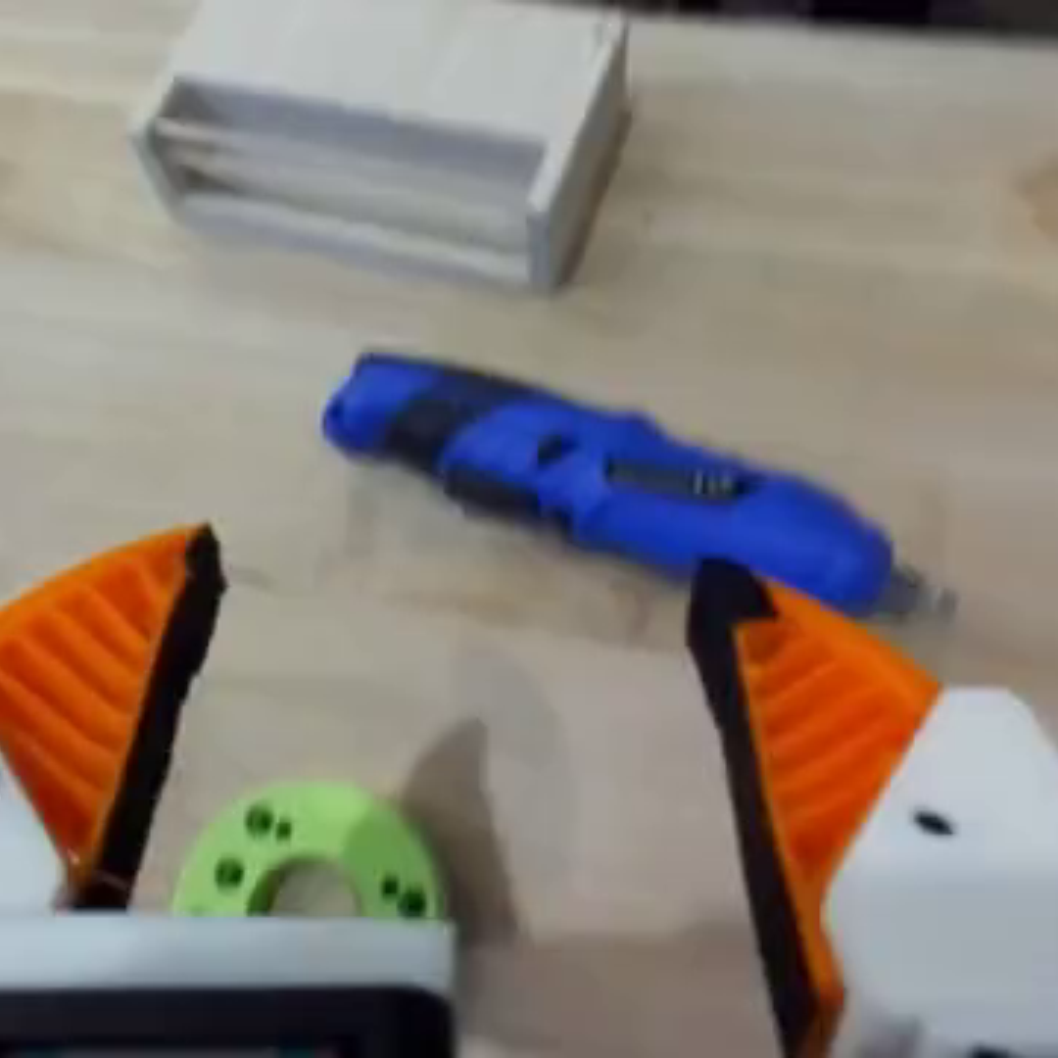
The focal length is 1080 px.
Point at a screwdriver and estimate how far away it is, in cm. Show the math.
Location: (612, 492)
Opposite edges: (337, 390), (931, 588)
Apparent size = √((931 - 337)² + (588 - 390)²) = 626 px
Real size ≈ 22.0 cm
Depth = focal length × real size / apparent size = 1080 × 22.0 / 626 = 38.0 cm
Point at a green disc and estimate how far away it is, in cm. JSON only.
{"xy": [310, 850], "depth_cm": 34.3}
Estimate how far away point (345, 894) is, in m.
0.353
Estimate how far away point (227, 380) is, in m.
0.447
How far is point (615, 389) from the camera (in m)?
0.422
